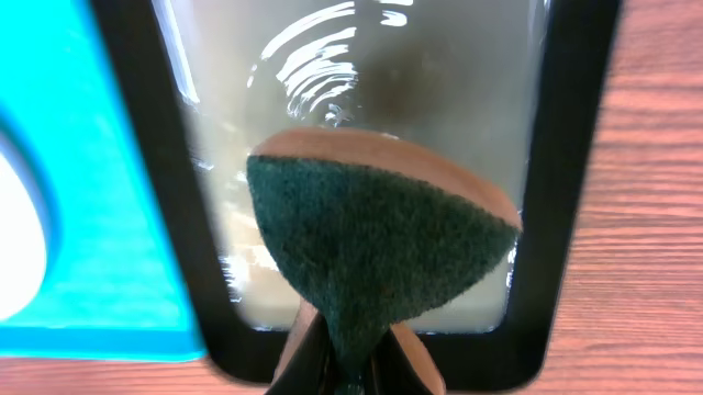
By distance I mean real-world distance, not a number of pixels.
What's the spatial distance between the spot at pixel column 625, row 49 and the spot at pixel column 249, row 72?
6.9 inches.

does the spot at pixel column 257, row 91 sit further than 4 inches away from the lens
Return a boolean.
True

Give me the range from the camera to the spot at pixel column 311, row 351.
2.7 inches.

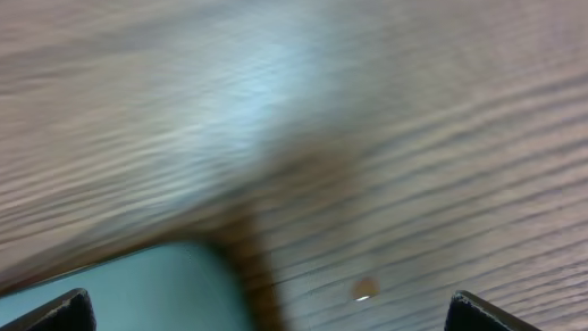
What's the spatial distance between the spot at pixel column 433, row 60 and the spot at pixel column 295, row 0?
2.9 inches.

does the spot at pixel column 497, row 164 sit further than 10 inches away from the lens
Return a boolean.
False

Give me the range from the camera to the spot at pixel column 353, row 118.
7.4 inches.

